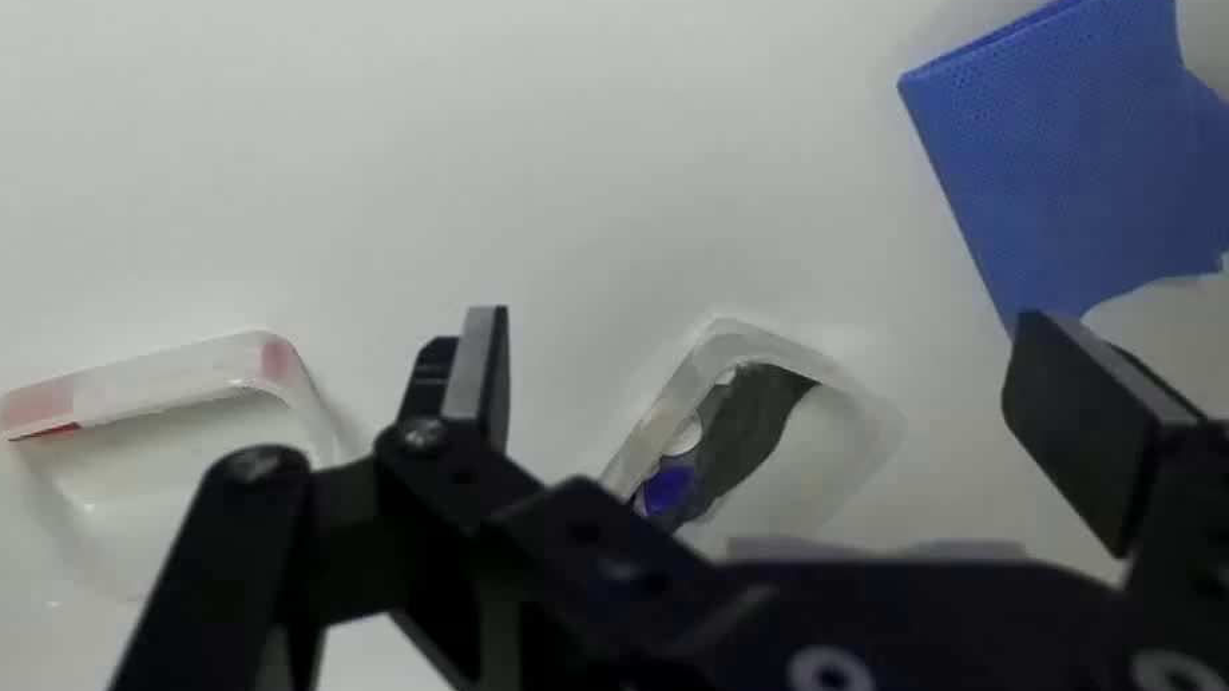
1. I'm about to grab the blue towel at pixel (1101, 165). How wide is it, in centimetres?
Roughly 12.6 cm
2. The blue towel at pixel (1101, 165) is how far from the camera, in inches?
Roughly 17.8 in
